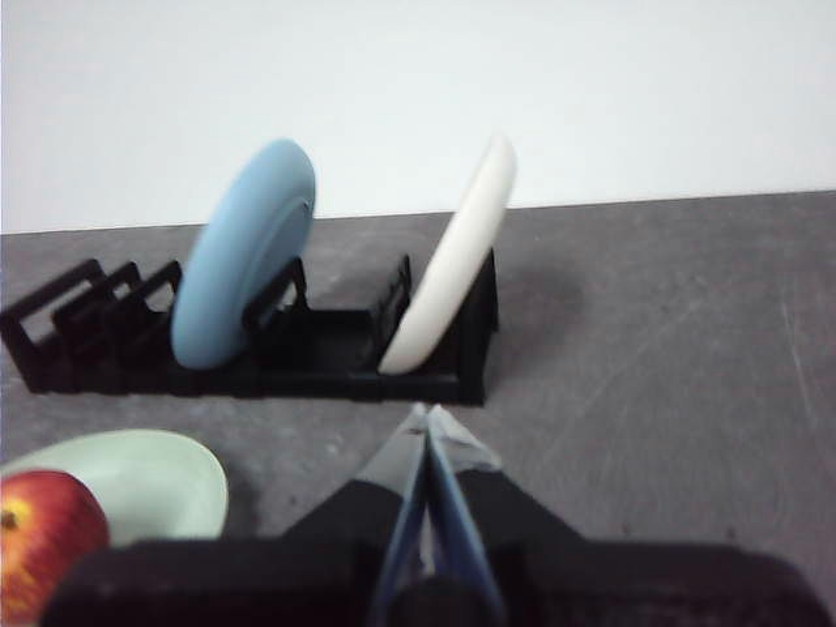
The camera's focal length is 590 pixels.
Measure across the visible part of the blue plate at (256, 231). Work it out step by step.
Actual span: about 17.7 cm
Edge pixels: (177, 360), (305, 155)
Span in the image = sqrt((305 - 177)^2 + (360 - 155)^2) = 242 px
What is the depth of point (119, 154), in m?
0.840
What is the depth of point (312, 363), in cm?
49.6
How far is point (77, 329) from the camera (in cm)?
51.0
